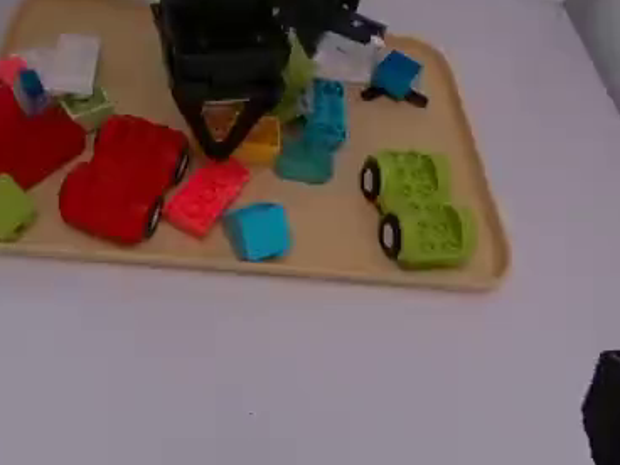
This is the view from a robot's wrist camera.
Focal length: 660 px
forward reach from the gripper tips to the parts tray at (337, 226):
32.1cm
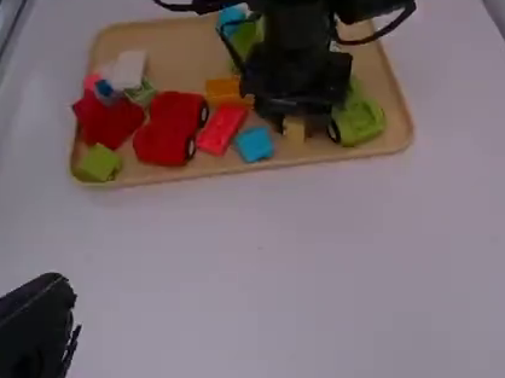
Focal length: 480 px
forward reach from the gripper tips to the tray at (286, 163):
36.8cm
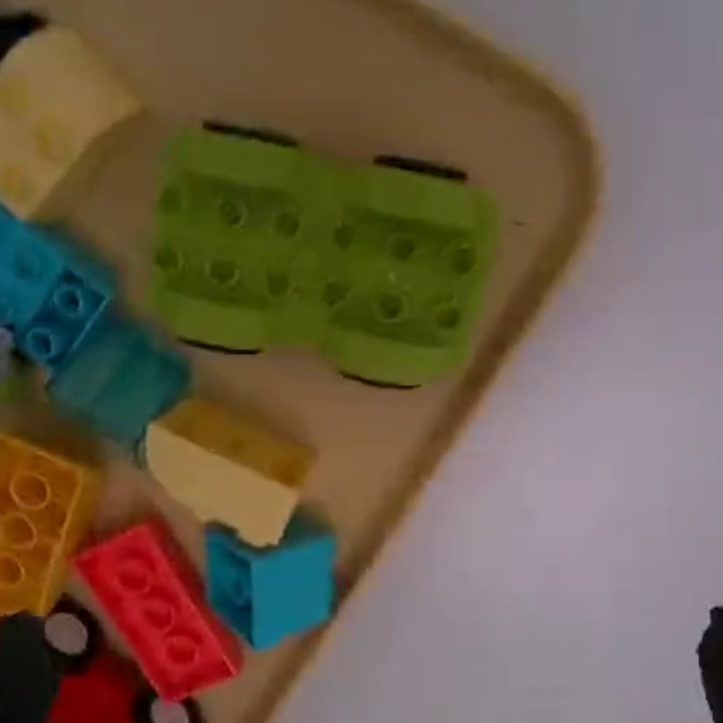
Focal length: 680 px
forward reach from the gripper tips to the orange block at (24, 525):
10.8cm
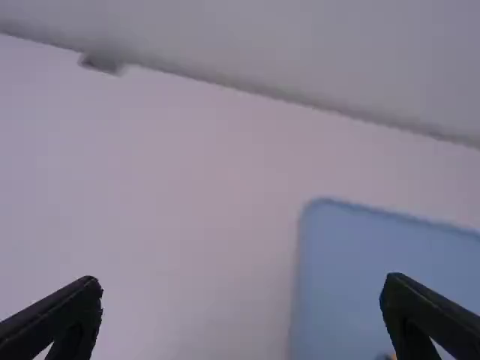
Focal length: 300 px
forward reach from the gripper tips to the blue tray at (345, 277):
19.8cm
